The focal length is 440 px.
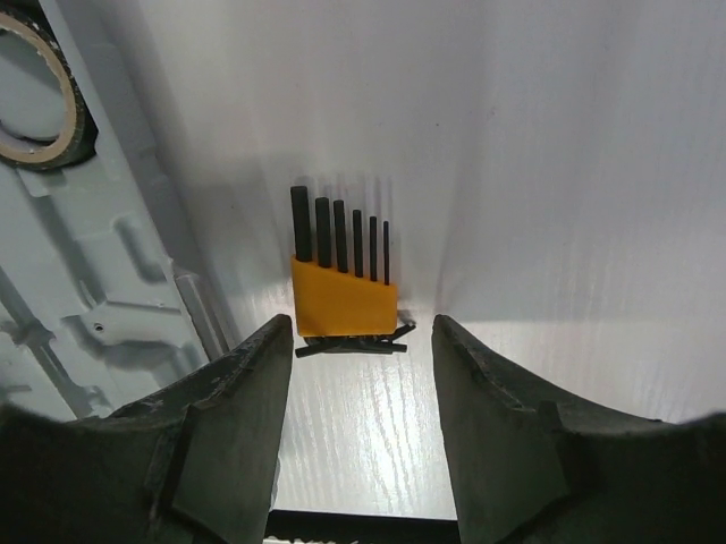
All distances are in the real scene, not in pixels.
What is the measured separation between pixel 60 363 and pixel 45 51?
0.114 metres

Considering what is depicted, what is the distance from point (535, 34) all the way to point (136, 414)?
122 mm

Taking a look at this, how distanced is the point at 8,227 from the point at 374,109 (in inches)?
4.80

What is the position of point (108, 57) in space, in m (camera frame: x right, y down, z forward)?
(-0.070, -0.058, 0.118)

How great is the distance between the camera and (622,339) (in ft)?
0.493

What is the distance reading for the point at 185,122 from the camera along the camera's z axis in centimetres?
13.3

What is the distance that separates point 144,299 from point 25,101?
6.8cm

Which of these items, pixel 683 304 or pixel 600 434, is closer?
pixel 600 434

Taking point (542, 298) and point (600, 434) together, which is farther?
point (542, 298)

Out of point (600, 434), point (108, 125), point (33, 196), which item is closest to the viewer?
point (600, 434)

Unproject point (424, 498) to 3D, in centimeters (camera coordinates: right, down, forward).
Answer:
(2.7, 10.4, 20.2)

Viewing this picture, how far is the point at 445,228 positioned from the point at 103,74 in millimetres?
104

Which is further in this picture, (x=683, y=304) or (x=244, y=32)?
(x=683, y=304)

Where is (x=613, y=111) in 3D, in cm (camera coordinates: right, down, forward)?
(6.6, -4.3, 11.8)

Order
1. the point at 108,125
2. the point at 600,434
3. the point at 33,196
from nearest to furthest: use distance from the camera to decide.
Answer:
1. the point at 600,434
2. the point at 108,125
3. the point at 33,196

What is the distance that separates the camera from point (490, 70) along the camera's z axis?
11.7cm

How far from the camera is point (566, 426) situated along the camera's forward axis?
0.061 metres

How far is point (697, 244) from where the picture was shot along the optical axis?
0.132 meters

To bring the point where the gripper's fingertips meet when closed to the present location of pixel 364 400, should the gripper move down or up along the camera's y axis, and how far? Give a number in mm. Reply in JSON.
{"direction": "down", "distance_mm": 35}

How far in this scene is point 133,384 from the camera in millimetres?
165

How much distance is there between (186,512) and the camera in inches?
2.52

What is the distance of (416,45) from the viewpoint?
0.381ft

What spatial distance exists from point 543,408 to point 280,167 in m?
0.101

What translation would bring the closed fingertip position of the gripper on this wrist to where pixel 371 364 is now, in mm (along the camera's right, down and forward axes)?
(4, 18, 19)

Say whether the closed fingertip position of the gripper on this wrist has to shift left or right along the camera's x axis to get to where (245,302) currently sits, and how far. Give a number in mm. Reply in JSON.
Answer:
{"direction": "left", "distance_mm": 42}

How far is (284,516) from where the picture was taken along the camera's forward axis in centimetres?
22.4

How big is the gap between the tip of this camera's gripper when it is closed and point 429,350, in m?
0.031
